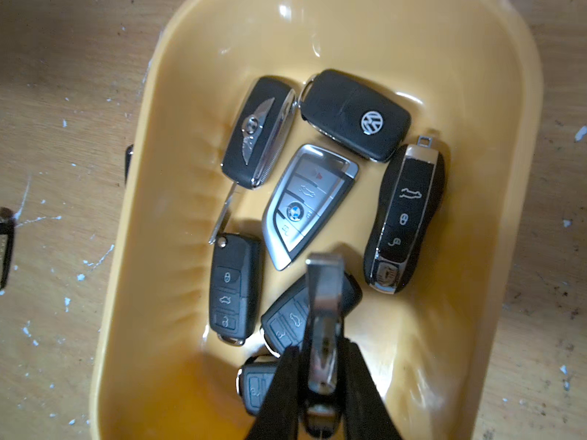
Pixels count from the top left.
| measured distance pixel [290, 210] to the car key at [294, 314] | 5.8 centimeters |
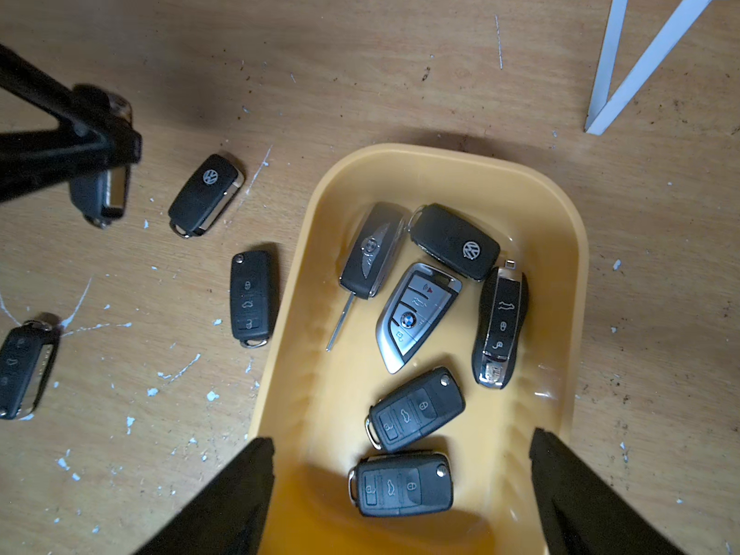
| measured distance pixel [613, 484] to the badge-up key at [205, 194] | 36.2 centimeters |
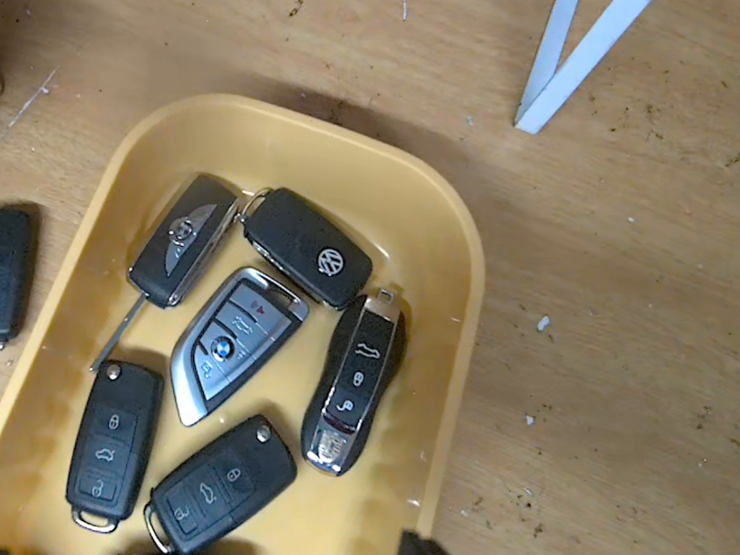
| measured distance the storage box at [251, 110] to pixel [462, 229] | 10.3 centimeters |
